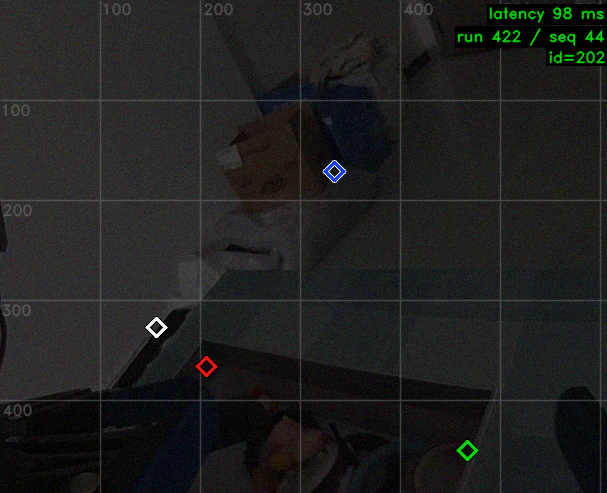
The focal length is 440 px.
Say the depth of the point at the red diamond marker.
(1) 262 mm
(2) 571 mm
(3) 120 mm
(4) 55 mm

(1)

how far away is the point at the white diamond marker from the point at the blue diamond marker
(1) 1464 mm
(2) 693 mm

(2)

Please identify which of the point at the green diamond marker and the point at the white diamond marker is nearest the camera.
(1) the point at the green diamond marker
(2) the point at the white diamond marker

(1)

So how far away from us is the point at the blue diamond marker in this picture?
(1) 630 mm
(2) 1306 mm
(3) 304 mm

(2)

